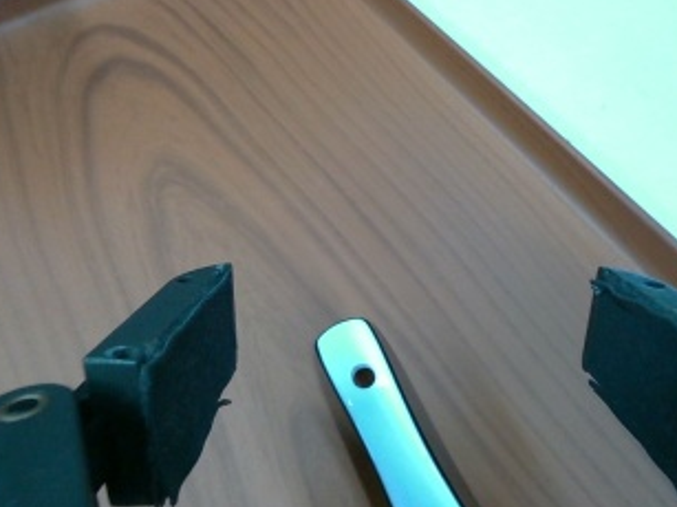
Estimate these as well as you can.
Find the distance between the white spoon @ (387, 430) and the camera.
I'd say 12.0 centimetres.
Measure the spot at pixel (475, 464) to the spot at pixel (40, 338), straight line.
I'd say 13.5 centimetres.
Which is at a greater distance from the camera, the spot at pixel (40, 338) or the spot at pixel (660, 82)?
The spot at pixel (660, 82) is the more distant one.
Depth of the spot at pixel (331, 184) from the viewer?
Its depth is about 17.1 centimetres.
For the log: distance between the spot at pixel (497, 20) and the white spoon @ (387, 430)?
Best guess: 18.1 centimetres.
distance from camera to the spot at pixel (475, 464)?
That's 12.3 centimetres.
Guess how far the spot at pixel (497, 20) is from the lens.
20.7 centimetres, roughly.
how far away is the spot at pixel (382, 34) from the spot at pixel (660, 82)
It comes to 11.4 centimetres.
